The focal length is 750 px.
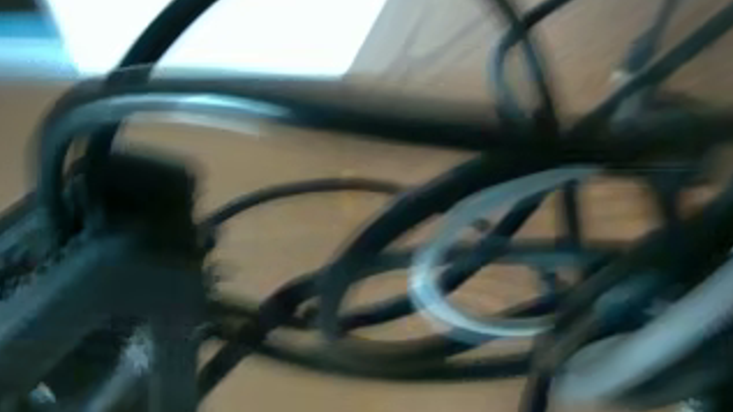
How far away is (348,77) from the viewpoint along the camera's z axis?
102.8 centimetres

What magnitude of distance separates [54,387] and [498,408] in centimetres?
46.4

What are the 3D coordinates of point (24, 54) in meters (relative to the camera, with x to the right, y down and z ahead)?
(-0.437, -0.195, 0.968)

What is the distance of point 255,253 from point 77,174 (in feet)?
2.95

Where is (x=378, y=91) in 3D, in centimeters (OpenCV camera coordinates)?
(1.5, -13.3, 86.6)

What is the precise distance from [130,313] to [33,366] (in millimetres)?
15

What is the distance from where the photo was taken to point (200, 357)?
127mm

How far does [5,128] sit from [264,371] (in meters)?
0.45

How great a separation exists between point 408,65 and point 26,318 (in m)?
0.65

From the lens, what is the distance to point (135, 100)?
3.94 inches

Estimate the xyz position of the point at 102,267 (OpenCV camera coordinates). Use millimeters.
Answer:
(-37, 8, 108)

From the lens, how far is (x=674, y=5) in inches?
12.59

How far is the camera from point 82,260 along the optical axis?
0.353 feet

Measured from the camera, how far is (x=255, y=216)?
101.0 centimetres

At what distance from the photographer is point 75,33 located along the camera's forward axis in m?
0.88

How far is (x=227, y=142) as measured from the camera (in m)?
1.01

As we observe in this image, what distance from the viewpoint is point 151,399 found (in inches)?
4.85
